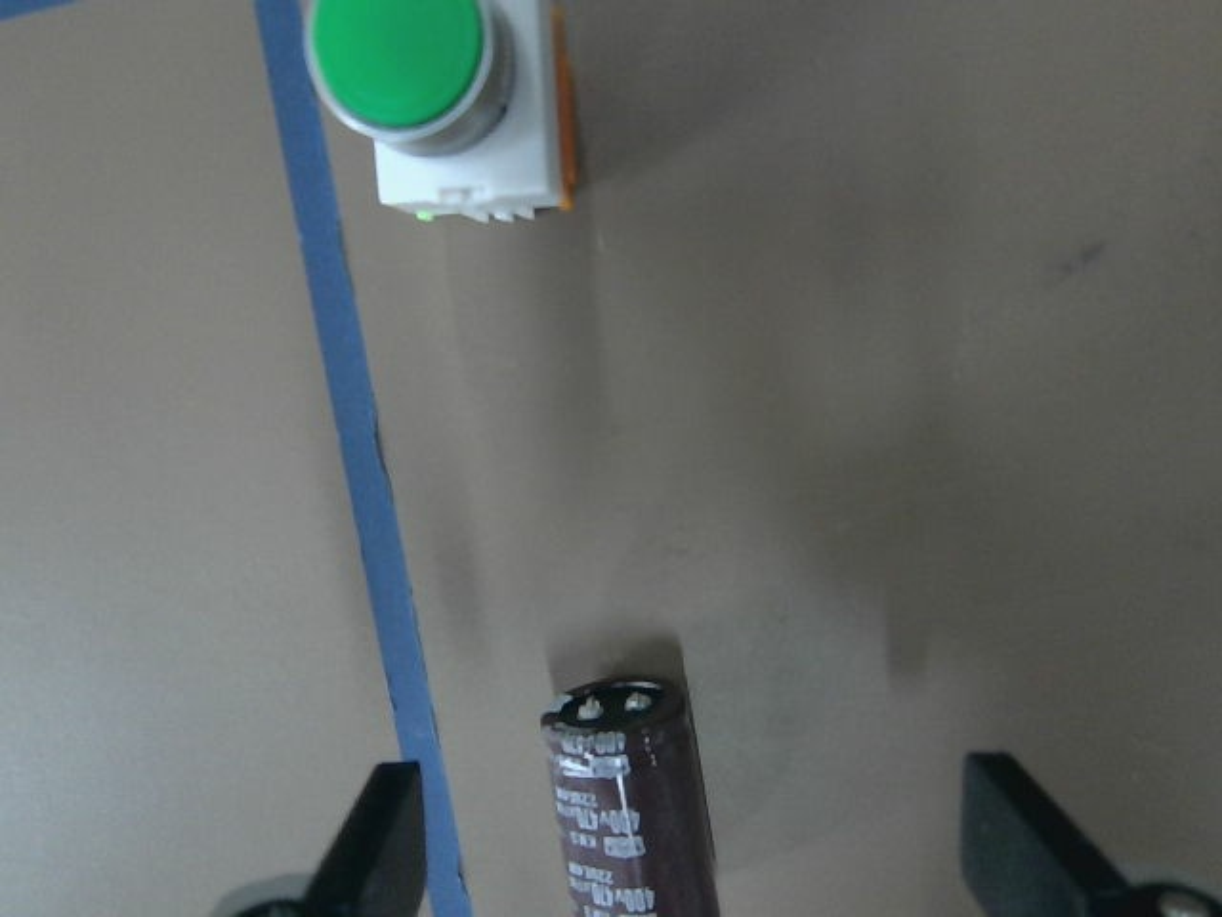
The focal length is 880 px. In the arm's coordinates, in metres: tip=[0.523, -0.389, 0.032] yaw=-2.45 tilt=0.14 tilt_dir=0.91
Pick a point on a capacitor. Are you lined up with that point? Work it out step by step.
Capacitor: at (617, 734)
Where the gripper would land: (689, 742)
Error right in the picture ≈ -0.013 m
Error up in the picture ≈ 0.005 m
Picture right, in the arm's axes = (cos(yaw), sin(yaw)) = (cos(-2.45), sin(-2.45)) = (-0.770, -0.638)
Picture up, in the arm's axes = (-sin(yaw), cos(yaw)) = (0.638, -0.770)
Move = error right × picture right + error up × picture up = -0.013 × (-0.770, -0.638) + 0.005 × (0.638, -0.770) = (0.013, 0.004) m
Goal = tip + move = (0.523, -0.389) + (0.013, 0.004) = (0.536, -0.385) m
Distance to move = √(0.013² + 0.004²) = 0.014 m
Lined up (within 0.02 m)? 0.014 < 0.02, so yes
